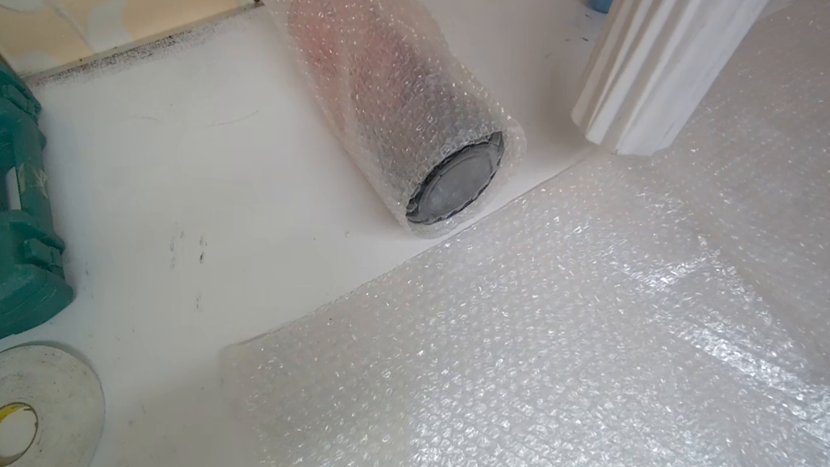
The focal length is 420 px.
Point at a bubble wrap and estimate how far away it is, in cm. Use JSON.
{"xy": [408, 108], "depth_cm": 30.4}
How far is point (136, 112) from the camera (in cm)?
42.5
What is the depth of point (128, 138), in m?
0.412
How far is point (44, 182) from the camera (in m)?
0.361
